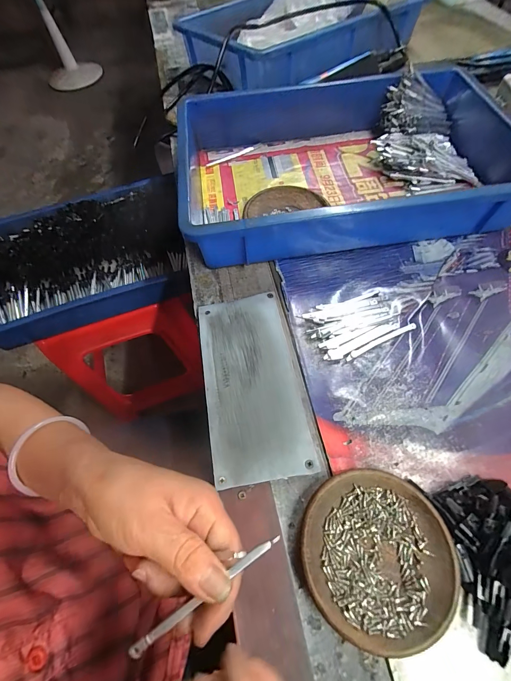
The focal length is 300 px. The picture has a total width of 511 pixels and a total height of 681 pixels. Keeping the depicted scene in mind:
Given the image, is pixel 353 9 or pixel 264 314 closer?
pixel 264 314

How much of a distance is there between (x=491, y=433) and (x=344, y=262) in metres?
0.24

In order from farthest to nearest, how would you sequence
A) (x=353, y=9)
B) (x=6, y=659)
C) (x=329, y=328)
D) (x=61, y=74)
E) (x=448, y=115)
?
(x=61, y=74), (x=353, y=9), (x=448, y=115), (x=329, y=328), (x=6, y=659)

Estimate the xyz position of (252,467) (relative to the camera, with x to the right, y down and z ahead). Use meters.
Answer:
(-0.003, 0.116, 0.269)

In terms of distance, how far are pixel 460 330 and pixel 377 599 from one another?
270mm

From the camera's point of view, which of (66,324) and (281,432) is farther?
(66,324)

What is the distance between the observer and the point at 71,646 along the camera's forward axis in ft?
0.73

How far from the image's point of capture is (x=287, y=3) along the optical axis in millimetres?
573

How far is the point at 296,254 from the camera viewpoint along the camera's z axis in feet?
1.24

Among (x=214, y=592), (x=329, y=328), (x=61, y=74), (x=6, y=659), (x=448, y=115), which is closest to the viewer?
(x=214, y=592)

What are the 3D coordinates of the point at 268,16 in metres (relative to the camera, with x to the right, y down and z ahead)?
(0.026, -0.648, 0.591)

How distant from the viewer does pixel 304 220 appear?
0.32 meters

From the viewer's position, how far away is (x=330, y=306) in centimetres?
34.2

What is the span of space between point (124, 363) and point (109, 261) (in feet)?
1.69

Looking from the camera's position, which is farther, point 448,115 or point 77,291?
point 77,291

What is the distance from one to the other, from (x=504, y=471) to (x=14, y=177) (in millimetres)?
1874

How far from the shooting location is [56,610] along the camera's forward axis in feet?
0.76

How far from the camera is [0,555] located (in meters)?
0.20

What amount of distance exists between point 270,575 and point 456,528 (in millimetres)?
152

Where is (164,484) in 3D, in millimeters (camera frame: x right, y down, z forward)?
(-59, 95, 194)

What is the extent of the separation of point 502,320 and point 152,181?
25.02 inches

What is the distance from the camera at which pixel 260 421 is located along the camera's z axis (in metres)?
0.29

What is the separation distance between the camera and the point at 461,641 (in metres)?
0.22
